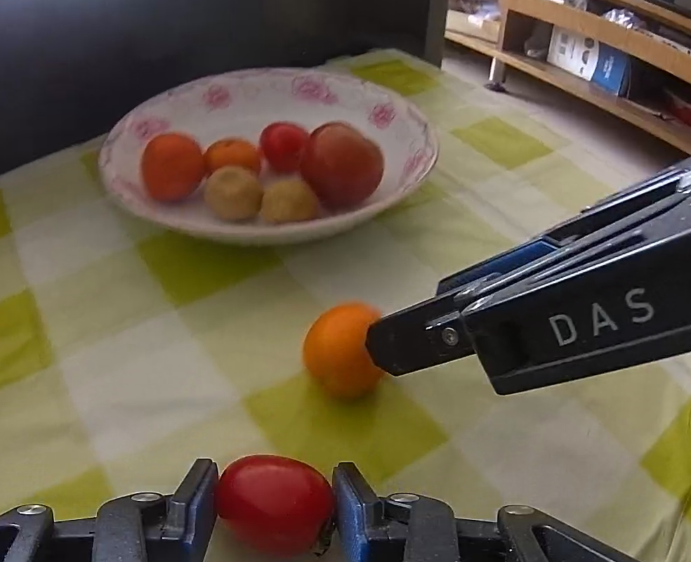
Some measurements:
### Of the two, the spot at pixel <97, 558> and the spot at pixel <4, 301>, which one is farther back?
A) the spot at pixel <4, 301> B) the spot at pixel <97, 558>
A

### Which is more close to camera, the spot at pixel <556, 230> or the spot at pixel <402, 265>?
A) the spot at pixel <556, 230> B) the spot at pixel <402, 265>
A

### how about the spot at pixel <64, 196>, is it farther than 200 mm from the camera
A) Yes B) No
A

